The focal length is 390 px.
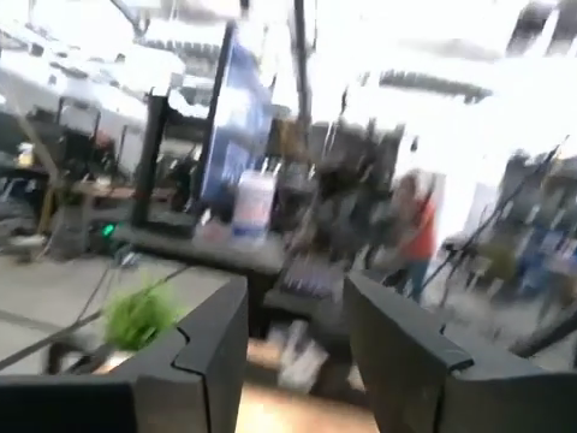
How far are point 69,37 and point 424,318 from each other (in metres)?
5.507

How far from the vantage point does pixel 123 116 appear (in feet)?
15.164

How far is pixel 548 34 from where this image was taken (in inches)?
155.30

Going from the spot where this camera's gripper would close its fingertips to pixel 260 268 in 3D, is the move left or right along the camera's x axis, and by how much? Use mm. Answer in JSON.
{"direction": "left", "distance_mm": 73}

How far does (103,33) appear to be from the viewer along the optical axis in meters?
4.426

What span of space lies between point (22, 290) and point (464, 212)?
442.1 cm

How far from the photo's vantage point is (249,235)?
3.657 feet

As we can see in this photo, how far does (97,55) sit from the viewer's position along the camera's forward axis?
4469 millimetres

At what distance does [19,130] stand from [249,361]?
4.517 m

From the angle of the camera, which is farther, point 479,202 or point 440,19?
point 479,202

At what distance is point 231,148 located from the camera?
1.068m

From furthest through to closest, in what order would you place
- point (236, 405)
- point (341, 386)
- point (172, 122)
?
1. point (172, 122)
2. point (341, 386)
3. point (236, 405)

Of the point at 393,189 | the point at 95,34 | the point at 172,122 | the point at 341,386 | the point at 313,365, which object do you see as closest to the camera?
the point at 393,189

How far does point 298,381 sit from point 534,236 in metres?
4.560

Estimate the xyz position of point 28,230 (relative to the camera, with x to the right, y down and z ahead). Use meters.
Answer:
(-2.968, 0.158, 4.179)

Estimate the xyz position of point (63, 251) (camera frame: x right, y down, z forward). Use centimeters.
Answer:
(-260.3, 41.0, 427.0)

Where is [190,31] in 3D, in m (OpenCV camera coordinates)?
(-1.157, -2.167, 4.493)

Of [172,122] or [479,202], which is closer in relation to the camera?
[172,122]

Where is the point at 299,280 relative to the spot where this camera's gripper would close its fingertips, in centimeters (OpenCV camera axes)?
(2.6, 14.4, 88.8)

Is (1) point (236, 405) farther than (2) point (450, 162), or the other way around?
(2) point (450, 162)

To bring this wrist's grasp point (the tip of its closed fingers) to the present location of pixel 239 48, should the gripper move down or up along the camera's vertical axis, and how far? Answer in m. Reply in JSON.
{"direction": "up", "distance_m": 0.438}

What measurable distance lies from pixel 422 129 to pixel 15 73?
4.781m

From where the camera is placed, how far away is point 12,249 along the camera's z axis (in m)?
3.855

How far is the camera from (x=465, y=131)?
4304mm

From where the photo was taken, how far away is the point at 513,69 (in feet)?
13.404

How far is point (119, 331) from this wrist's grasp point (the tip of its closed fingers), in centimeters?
45.3

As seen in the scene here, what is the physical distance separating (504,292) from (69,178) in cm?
503.2
